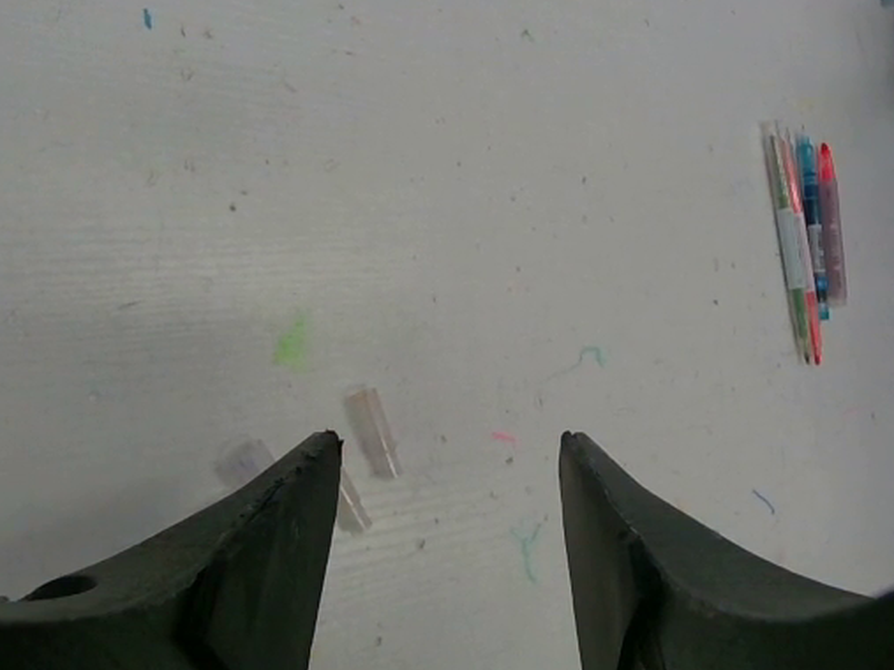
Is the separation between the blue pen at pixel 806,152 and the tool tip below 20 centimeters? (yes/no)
No.
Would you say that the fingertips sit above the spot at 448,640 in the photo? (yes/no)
Yes.
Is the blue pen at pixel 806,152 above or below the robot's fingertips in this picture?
Above.
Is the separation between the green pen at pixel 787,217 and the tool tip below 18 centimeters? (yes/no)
No.
